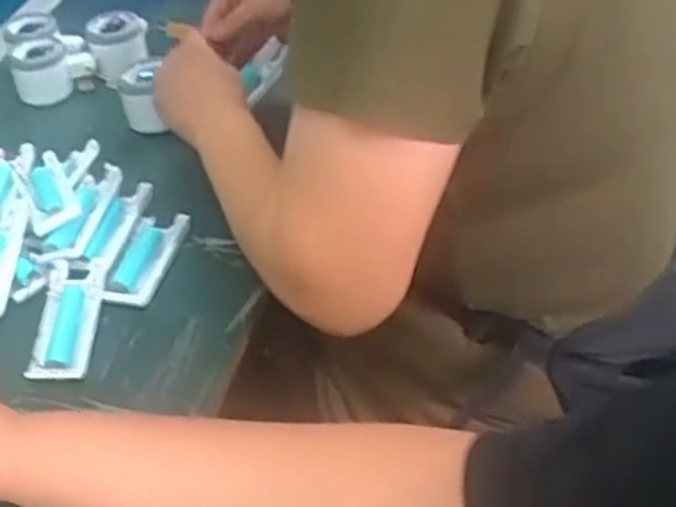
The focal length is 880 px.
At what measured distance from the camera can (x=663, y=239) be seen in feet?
2.104

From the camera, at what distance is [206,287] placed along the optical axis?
25.53 inches

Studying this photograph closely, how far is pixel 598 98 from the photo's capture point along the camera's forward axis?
0.559m

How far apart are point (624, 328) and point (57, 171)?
17.68 inches

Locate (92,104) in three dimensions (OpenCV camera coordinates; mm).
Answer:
(-257, -157, 898)

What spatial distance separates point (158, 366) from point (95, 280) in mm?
101

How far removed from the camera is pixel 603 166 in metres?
0.588

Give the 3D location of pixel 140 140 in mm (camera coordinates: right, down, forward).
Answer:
(-188, -108, 824)

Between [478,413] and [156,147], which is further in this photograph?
[156,147]

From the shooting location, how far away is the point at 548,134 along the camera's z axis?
0.546m

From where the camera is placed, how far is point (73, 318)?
603mm

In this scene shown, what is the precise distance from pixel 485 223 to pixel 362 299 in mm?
97

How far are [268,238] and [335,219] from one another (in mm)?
57

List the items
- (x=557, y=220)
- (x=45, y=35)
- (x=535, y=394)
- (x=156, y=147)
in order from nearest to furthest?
1. (x=557, y=220)
2. (x=535, y=394)
3. (x=156, y=147)
4. (x=45, y=35)

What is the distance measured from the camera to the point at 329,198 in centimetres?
52.8

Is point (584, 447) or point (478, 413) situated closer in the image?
point (584, 447)

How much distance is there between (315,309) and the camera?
1.864ft

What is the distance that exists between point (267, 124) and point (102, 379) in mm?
262

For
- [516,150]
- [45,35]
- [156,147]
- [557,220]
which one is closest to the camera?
[516,150]

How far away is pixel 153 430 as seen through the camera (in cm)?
48.3

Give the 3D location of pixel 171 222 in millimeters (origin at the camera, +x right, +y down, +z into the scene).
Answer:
(-134, -25, 692)

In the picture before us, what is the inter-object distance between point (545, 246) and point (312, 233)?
16.6 centimetres

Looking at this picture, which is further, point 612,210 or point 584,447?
point 612,210
